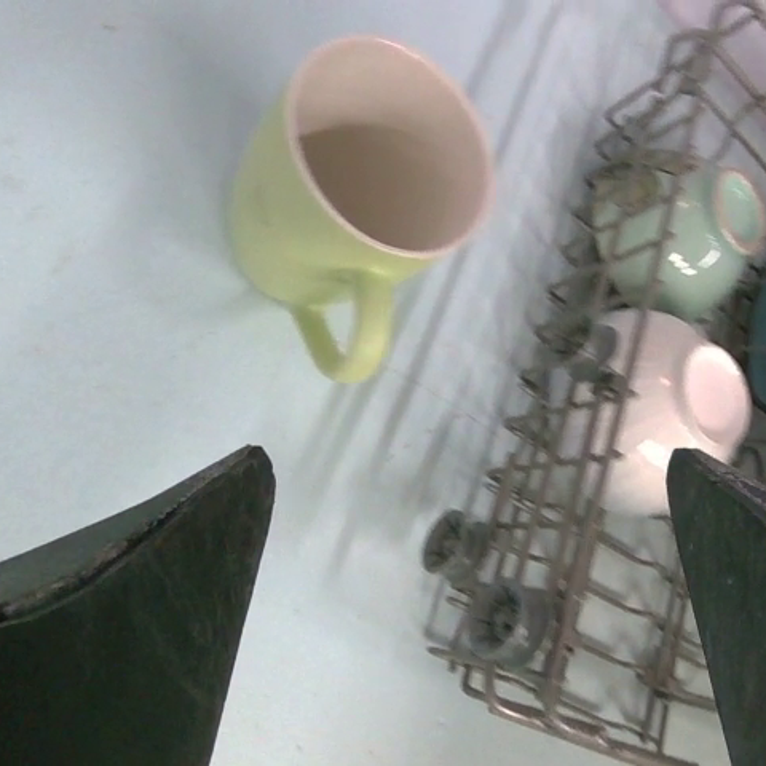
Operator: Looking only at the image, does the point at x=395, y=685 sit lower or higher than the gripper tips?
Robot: lower
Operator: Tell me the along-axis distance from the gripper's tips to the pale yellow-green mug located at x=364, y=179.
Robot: 17.5 centimeters
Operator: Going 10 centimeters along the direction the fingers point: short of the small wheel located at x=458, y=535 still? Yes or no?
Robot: no
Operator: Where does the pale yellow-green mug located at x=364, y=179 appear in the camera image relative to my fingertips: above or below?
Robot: above
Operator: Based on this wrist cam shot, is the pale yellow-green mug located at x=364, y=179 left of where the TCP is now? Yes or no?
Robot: yes
